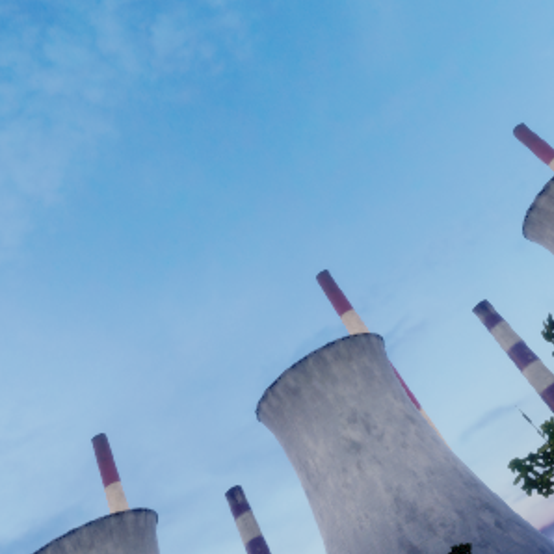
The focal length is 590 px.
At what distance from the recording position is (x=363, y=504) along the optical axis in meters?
86.9

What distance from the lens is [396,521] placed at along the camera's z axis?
8367 cm

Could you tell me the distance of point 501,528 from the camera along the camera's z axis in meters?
82.3

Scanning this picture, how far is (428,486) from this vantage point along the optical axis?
281ft

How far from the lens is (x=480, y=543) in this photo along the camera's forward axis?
80.0 metres

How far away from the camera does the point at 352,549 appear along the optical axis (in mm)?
86196

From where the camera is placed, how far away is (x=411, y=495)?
85.0m

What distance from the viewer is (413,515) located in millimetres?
83262
